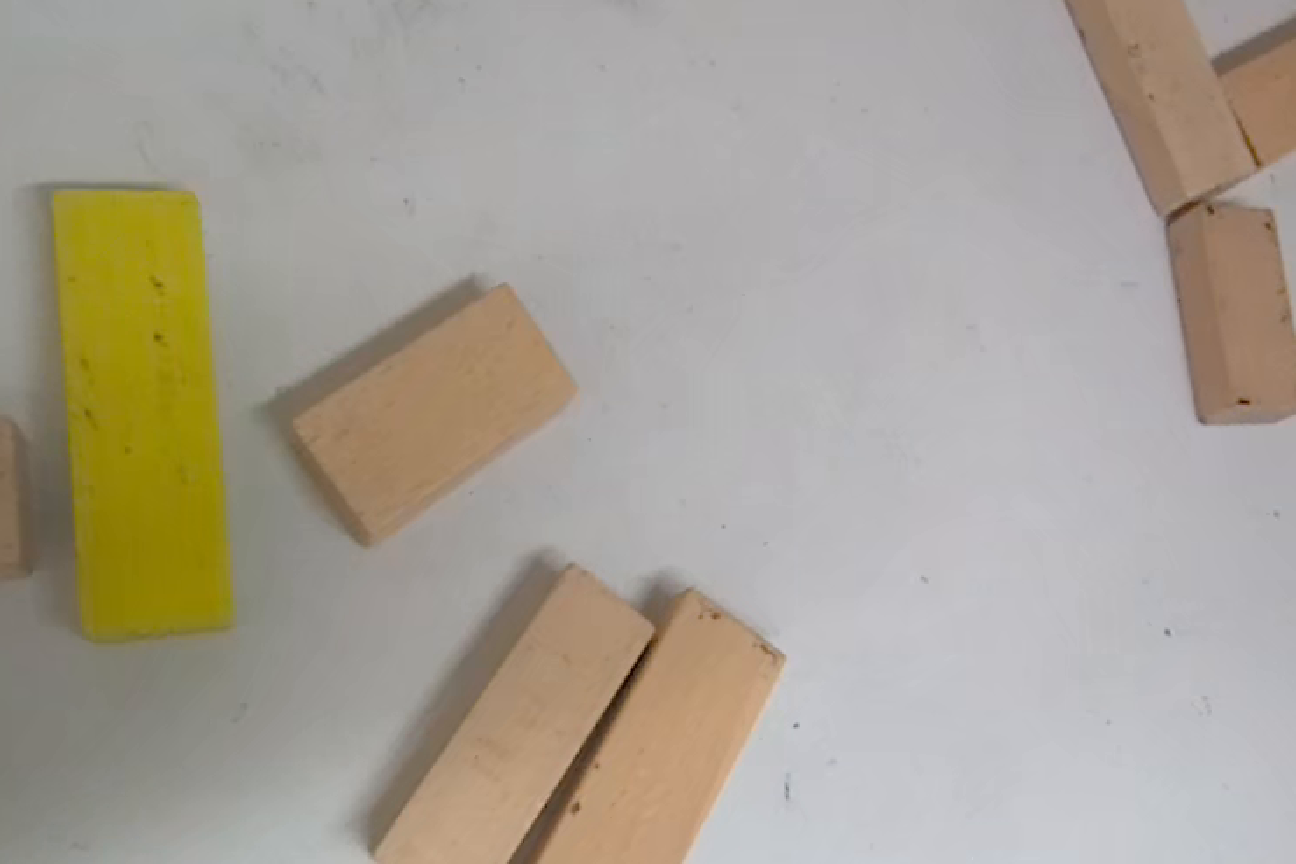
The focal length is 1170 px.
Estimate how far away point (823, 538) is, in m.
0.298
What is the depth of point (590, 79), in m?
0.299
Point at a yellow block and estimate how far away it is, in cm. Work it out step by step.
Location: (130, 251)
Opposite edges: (126, 191), (158, 635)
Size in the image = √((158 - 126)² + (635 - 191)²) = 445 px
Physical size ≈ 8.8 cm
Depth = focal length · physical size / size in the image = 1170 · 8.8 / 445 = 23.1 cm
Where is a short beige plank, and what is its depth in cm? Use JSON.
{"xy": [493, 777], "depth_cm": 25.0}
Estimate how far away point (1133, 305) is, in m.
0.342
